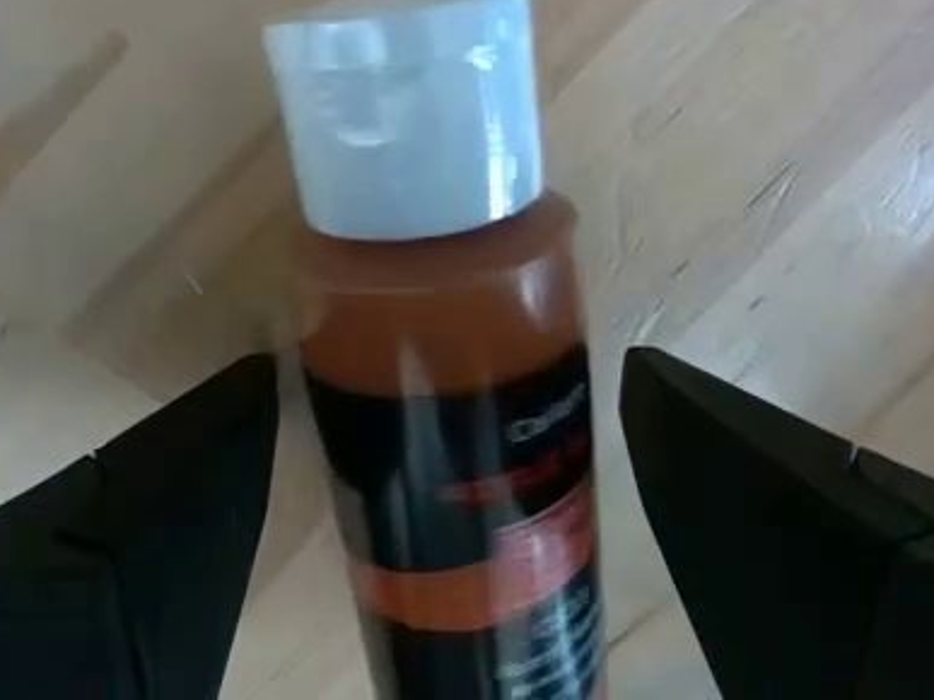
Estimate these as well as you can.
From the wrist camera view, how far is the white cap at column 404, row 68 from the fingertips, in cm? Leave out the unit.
5
